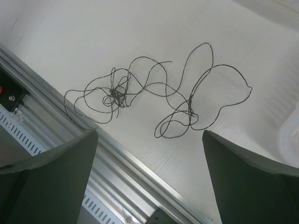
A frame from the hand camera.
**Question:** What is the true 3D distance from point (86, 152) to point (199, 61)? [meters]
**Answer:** 0.294 meters

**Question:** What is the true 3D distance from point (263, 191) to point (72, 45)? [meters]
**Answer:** 0.452 meters

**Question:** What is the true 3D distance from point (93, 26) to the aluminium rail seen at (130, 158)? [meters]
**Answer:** 0.303 meters

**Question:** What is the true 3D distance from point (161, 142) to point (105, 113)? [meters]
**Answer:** 0.133 meters

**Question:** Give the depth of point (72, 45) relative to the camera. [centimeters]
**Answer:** 41.6 centimeters

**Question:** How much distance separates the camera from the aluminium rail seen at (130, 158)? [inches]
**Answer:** 15.0 inches

